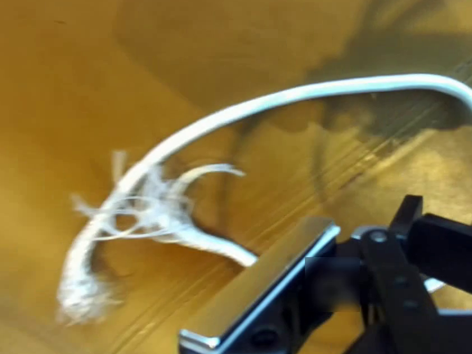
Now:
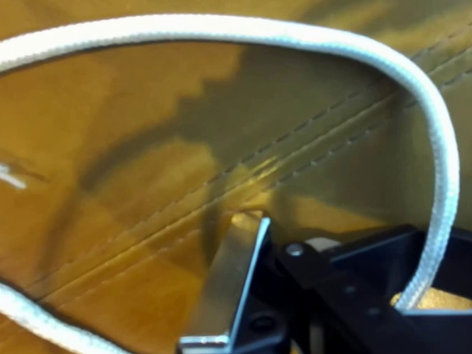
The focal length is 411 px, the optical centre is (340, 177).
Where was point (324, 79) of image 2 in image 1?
[398, 105]
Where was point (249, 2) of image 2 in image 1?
[350, 68]
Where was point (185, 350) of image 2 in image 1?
on the gripper
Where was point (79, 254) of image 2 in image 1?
[261, 228]
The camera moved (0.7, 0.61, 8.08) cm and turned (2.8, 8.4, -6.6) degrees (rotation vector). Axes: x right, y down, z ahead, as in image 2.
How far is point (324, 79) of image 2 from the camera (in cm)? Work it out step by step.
Match in image 1: (398, 105)
Lens distortion: small
Without the rotation = (398, 105) rotated by (-2.8, -8.4, 6.6) degrees = (344, 130)
Shift in y = 130 - 79 = 51 px
Pixels from centre = 130 - 177 = -47 px
Depth = (focal length * move down - pixels from centre * move ahead) / shift = (411 * 0.61 - (-47) * 8.08) / 51 = (250.71 - (-379.76)) / 51 = 630.47 / 51 = 12.4 cm
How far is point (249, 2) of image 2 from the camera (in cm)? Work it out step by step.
Match in image 1: (350, 68)
Lens distortion: small
Without the rotation = (350, 68) rotated by (-2.8, -8.4, 6.6) degrees = (301, 87)
Shift in y = 87 - 2 = 85 px
Pixels from centre = 87 - 177 = -90 px
Depth = (focal length * move down - pixels from centre * move ahead) / shift = (411 * 0.61 - (-90) * 8.08) / 85 = (250.71 - (-727.2)) / 85 = 977.91 / 85 = 11.5 cm
